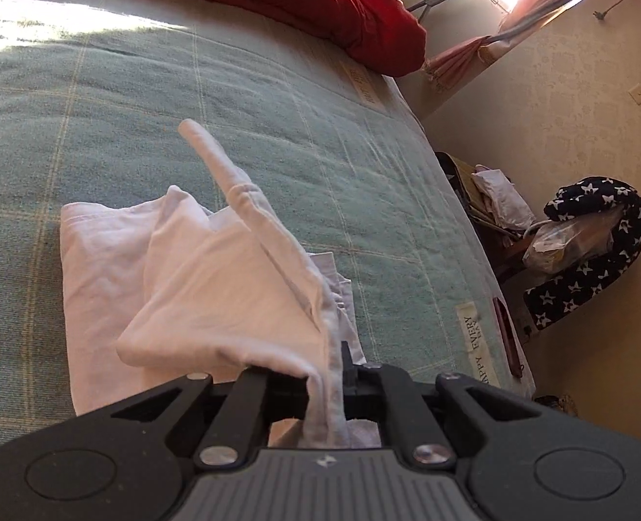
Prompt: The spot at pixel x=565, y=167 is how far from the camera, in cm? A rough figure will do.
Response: 133

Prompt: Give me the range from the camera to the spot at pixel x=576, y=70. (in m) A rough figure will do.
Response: 1.24

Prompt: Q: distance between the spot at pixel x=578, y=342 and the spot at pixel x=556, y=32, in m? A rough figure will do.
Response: 1.51

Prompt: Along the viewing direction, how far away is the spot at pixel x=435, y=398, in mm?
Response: 91

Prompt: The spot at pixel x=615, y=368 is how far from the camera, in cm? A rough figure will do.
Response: 110

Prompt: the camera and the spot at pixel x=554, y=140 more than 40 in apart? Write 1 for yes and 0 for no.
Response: 1

